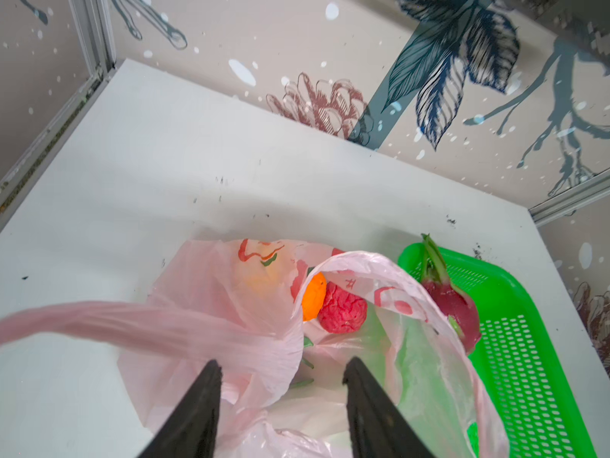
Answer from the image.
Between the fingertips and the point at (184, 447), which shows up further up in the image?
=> In the image, the fingertips appear further up.
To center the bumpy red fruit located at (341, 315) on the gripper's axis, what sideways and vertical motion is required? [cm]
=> Move the gripper 8.1 centimeters to the right and 17.6 centimeters down.
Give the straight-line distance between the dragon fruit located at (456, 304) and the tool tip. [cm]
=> About 38.0 centimeters.
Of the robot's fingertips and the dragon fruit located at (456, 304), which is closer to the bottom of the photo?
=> The robot's fingertips are closer to the bottom edge than the dragon fruit located at (456, 304).
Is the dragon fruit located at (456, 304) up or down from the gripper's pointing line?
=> In the gripper's own frame, pointing straight at the dragon fruit located at (456, 304) requires the gripper to move down.
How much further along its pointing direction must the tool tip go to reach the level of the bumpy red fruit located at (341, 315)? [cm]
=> 19.9 centimeters in the pointing direction.
